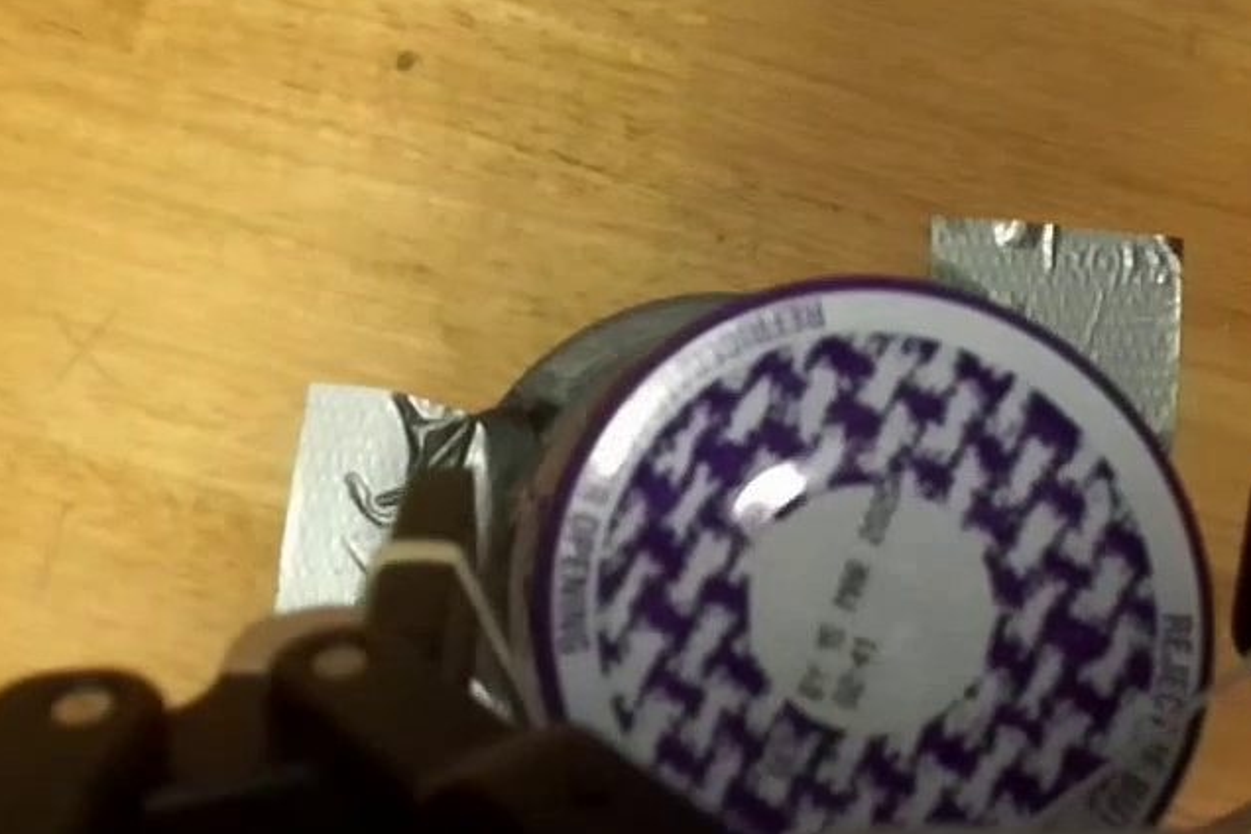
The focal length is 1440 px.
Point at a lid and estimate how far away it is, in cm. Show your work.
Position in the image: (870, 598)
Opposite edges: (531, 579), (1199, 539)
Size in pixels = √((1199 − 531)² + (579 − 539)²) = 669 px
Real size ≈ 6.6 cm
Depth = focal length × real size ÷ size in pixels = 1440 × 6.6 ÷ 669 = 14.2 cm
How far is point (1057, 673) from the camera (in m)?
0.141
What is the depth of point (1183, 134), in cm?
27.9
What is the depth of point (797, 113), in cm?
27.9
